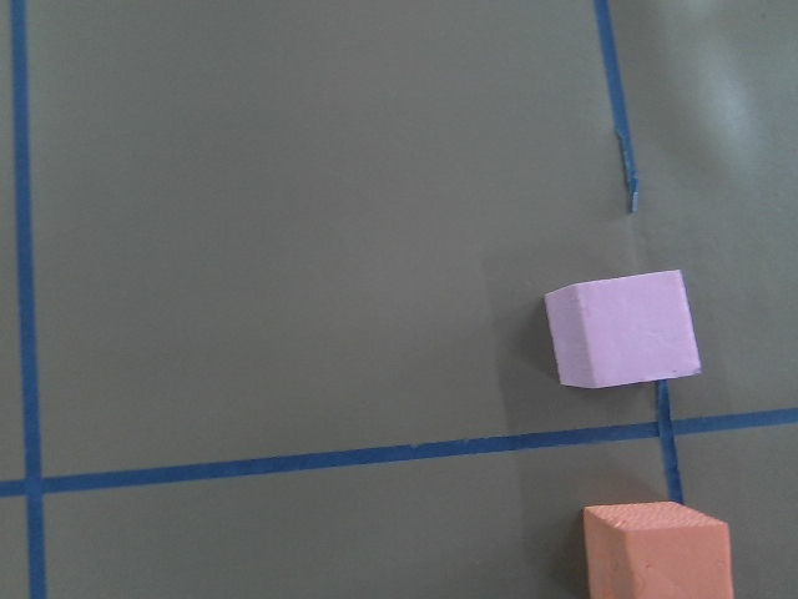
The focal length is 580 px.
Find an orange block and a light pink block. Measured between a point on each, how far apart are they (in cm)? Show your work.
Orange block: pixel (663, 549), depth ≈ 31.0 cm
Light pink block: pixel (621, 331), depth ≈ 32.5 cm
Gap in the image plane ≈ 11.8 cm
Depth gap = 32.5 - 31.0 = 1.5 cm
Distance = √(gap in the image plane² + depth gap²) = √(11.8² + 1.5²) = 11.9 cm
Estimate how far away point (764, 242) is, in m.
0.398
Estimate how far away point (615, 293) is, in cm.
32.7
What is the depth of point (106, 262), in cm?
37.2
